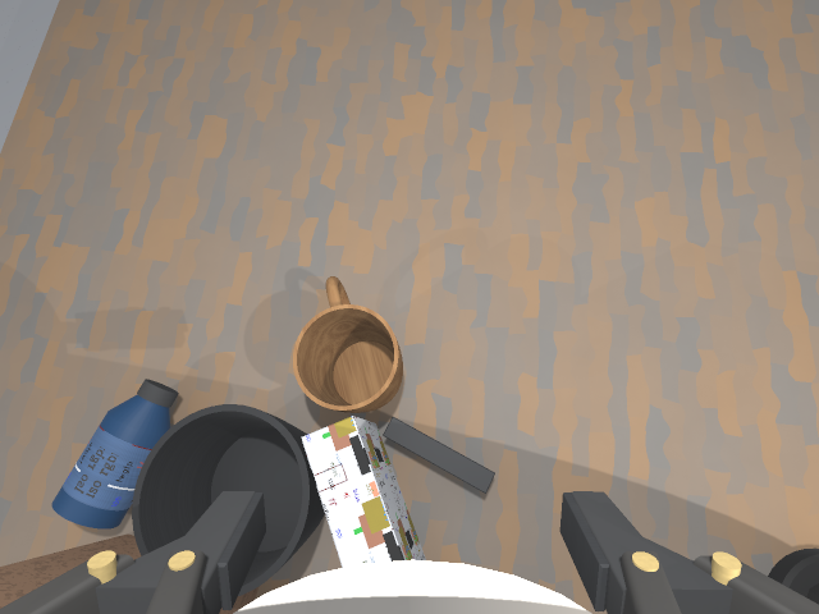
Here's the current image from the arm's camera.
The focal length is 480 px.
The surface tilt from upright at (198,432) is 5°.
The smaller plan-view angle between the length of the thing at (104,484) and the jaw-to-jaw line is 65°.
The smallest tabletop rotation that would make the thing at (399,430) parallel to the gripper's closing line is 28°.
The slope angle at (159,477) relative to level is 86°.
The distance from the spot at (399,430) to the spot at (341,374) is 8.0 cm.
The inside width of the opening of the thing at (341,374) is 7.2 cm.
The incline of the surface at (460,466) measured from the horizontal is 0°.
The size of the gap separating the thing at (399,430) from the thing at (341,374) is 1.2 cm.
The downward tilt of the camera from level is 73°.
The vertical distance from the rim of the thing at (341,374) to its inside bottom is 8.6 cm.
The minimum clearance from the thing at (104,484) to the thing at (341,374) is 12.7 cm.
